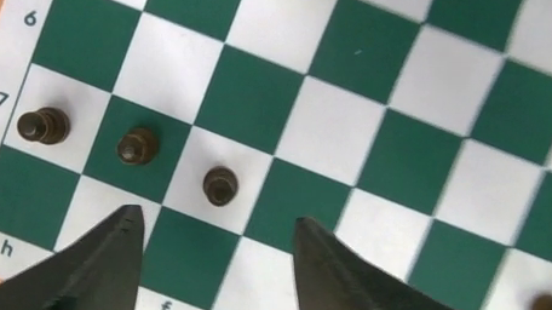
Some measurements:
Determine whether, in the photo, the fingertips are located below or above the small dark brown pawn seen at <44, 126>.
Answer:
below
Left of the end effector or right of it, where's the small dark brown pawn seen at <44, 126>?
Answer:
left
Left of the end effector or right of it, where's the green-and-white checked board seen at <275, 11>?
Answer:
right
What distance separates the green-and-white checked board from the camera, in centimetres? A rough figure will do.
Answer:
22
